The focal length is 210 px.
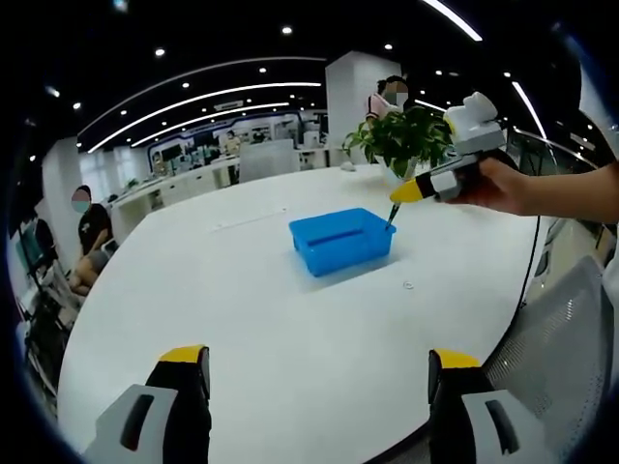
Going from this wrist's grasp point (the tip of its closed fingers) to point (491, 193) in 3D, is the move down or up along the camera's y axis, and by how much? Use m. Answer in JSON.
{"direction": "up", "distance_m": 0.132}

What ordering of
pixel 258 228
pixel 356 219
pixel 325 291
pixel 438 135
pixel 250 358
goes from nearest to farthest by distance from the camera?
1. pixel 250 358
2. pixel 325 291
3. pixel 356 219
4. pixel 258 228
5. pixel 438 135

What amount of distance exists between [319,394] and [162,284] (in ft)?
1.206

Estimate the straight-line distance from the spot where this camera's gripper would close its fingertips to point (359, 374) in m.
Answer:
0.112

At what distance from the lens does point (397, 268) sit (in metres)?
0.336

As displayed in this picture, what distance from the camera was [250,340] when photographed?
0.233m

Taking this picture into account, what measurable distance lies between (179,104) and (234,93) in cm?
124.0

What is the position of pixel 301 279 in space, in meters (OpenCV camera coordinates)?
(-0.030, 0.049, 0.330)

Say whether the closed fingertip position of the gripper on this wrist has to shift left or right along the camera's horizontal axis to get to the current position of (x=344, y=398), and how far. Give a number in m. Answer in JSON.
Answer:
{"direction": "right", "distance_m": 0.022}

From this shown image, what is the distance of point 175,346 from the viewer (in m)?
0.213

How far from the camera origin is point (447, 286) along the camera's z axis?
28.5 cm

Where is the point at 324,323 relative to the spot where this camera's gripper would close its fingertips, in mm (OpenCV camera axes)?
(3, 36, 137)

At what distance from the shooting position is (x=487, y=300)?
9.59 inches

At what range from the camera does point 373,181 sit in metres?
0.848

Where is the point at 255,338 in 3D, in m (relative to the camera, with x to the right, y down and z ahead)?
(-0.081, 0.113, 0.235)

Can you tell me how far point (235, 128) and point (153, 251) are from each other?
4730 mm

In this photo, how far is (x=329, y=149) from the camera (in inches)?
106.81

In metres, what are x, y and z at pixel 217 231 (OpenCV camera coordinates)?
(-0.283, -0.051, 0.514)

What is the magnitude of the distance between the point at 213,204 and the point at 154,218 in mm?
336

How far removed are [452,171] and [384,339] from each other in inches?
8.61

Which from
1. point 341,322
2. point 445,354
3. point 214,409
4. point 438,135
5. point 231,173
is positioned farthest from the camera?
point 231,173

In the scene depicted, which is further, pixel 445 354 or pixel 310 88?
pixel 310 88

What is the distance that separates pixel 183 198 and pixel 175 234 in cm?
197.1

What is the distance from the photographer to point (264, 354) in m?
0.216

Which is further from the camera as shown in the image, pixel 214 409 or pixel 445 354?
pixel 214 409

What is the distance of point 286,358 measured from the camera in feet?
0.695

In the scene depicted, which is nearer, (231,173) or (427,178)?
(427,178)
